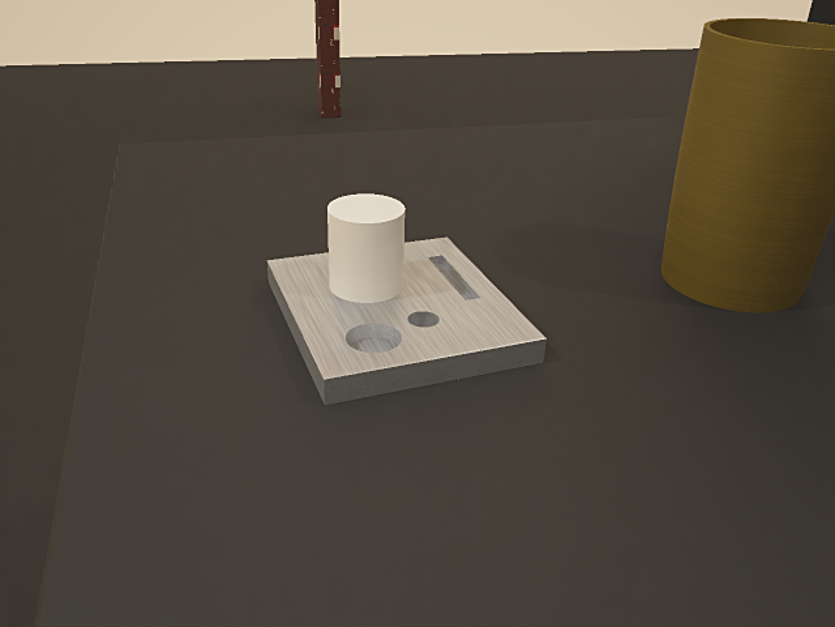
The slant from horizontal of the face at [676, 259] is 86°.
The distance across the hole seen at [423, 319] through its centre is 1.7 centimetres.
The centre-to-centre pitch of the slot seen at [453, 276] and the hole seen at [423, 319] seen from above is 5.3 centimetres.
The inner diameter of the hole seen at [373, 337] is 2.8 centimetres.
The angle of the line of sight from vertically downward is 60°.
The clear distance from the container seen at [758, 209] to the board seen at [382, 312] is 11.7 centimetres.
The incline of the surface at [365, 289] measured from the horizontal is 90°.
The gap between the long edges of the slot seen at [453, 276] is 0.9 centimetres.
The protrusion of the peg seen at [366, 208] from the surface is 4.7 centimetres.
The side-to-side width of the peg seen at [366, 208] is 4.1 centimetres.
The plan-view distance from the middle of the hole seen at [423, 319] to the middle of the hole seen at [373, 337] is 3.2 centimetres.
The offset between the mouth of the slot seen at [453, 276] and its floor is 0.6 centimetres.
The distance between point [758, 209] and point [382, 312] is 21.2 centimetres.
